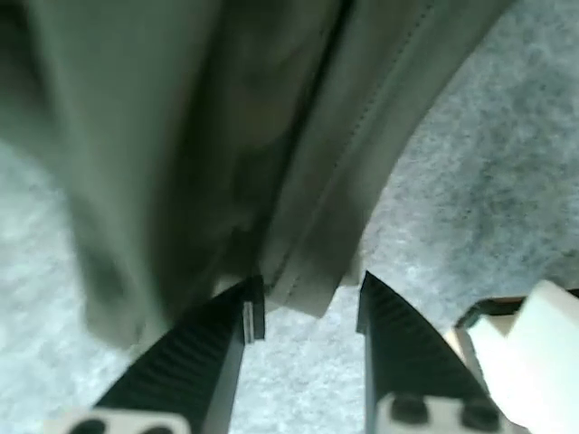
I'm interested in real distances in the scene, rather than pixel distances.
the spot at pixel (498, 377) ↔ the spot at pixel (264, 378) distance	4 inches
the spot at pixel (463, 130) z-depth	5 inches
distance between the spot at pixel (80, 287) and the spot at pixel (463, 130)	5 inches
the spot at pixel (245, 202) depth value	5 inches
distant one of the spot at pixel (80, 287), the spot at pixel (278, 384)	The spot at pixel (278, 384)
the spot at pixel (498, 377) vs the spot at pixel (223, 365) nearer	The spot at pixel (223, 365)
